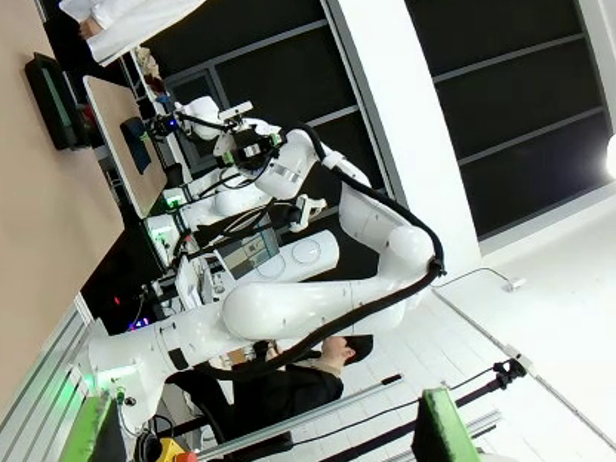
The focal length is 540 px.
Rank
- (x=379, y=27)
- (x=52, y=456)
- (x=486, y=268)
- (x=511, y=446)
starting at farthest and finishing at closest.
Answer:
(x=486, y=268) → (x=379, y=27) → (x=511, y=446) → (x=52, y=456)

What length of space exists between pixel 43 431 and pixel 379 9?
16.220ft

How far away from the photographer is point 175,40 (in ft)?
16.144

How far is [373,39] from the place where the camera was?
491.6cm

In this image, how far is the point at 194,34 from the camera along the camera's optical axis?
4937 millimetres

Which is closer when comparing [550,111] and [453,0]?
[453,0]

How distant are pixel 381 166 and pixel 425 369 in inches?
86.63

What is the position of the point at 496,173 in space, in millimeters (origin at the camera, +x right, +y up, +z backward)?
(2116, 646, -5754)

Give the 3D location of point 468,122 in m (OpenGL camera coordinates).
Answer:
(1.736, 1.175, -5.549)

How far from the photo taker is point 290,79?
5.204 meters

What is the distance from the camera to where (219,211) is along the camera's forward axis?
7.045 ft

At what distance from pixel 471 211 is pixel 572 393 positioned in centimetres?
286.3

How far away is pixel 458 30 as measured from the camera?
17.273 ft

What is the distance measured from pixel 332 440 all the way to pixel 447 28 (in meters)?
4.153

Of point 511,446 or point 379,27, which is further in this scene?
point 379,27

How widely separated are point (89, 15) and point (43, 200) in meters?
1.793

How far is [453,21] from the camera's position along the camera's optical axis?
5230 mm

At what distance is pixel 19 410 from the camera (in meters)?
0.668

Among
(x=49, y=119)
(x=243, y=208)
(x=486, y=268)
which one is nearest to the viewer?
(x=49, y=119)

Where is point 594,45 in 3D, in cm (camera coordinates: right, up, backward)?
(338.3, 219.3, -544.8)

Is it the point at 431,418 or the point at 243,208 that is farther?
the point at 243,208

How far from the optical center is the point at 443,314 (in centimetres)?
498.3

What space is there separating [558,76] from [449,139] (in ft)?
5.663
